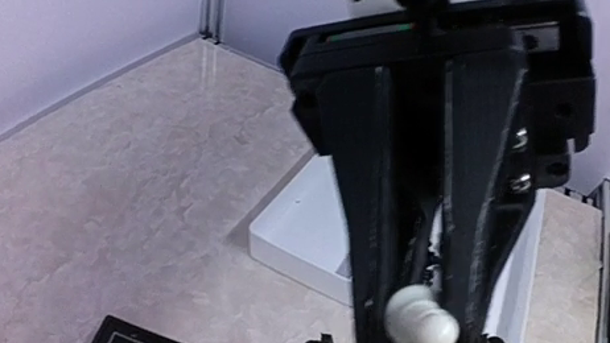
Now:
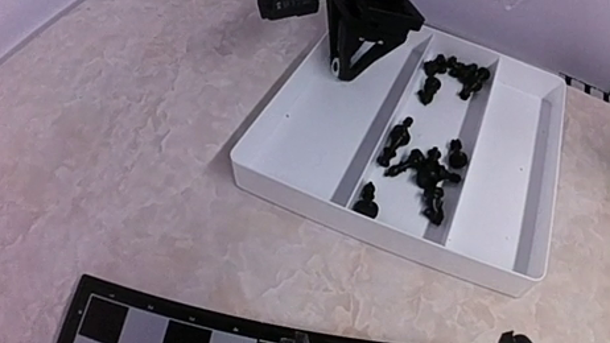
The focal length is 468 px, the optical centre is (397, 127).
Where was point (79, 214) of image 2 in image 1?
[105, 264]
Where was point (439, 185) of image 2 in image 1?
[429, 268]
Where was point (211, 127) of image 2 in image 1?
[230, 205]
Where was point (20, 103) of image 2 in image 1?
[52, 160]
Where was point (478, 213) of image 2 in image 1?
hidden
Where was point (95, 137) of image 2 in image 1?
[123, 201]
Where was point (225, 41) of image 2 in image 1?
[243, 132]
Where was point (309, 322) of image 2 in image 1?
out of view
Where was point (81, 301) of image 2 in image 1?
[103, 337]
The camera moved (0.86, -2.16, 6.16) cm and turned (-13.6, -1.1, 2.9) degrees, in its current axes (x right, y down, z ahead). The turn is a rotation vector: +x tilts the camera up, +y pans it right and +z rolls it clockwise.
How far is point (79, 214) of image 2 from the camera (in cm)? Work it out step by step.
Same point in image 1: (105, 264)
Lens distortion: too large to triangulate
Depth ≈ 32.2 cm
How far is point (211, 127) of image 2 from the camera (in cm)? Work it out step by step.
Same point in image 1: (230, 205)
Lens distortion: too large to triangulate
Depth ≈ 41.5 cm
